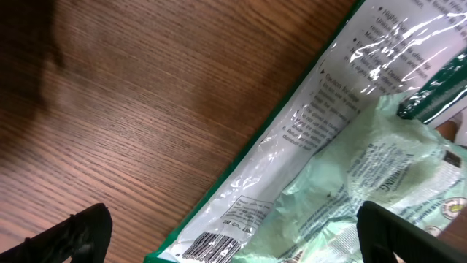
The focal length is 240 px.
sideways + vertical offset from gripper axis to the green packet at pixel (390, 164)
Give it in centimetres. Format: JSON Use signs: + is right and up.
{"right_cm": 6.8, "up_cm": 1.6}

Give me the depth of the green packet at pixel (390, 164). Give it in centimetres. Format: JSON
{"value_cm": 10.1}

